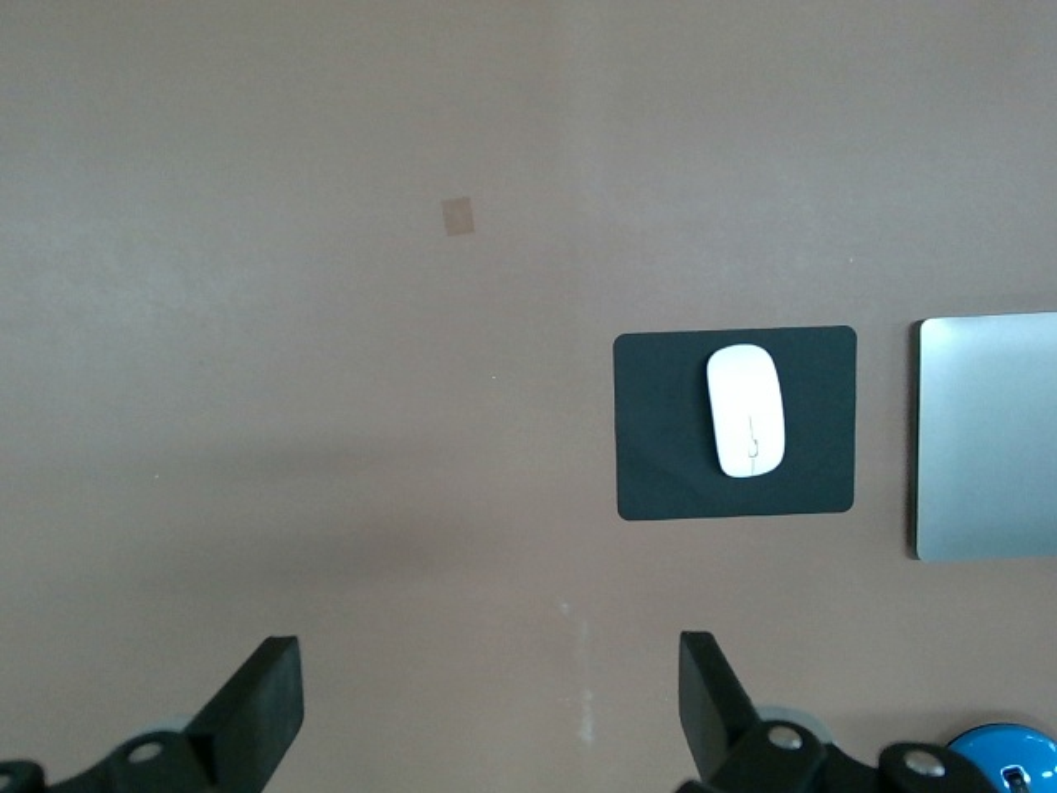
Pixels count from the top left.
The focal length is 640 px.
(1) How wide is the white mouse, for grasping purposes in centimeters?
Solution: 5.9
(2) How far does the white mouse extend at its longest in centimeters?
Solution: 11.0
